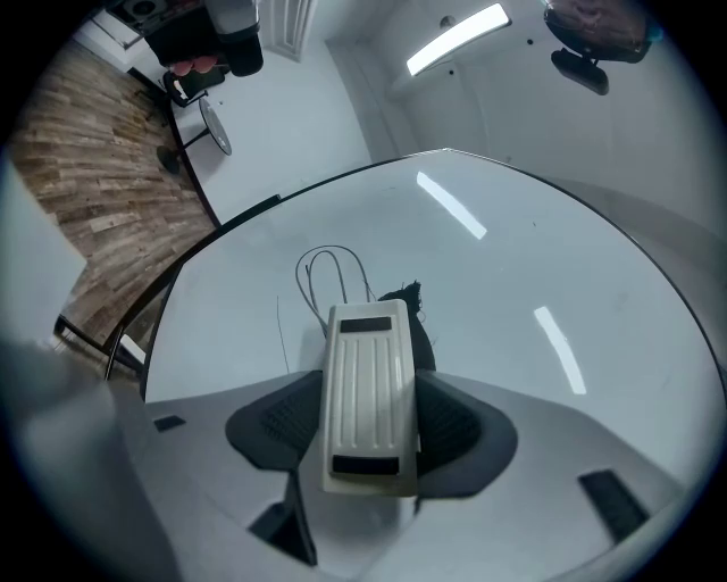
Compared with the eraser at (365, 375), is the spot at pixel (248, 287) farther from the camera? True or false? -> true
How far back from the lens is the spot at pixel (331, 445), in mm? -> 68 millimeters
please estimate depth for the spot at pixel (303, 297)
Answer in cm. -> 17.1 centimeters
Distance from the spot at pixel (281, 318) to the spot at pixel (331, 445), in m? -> 0.124 meters
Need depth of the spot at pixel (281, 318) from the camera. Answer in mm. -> 160 millimeters
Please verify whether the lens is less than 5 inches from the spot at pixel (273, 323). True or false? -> false
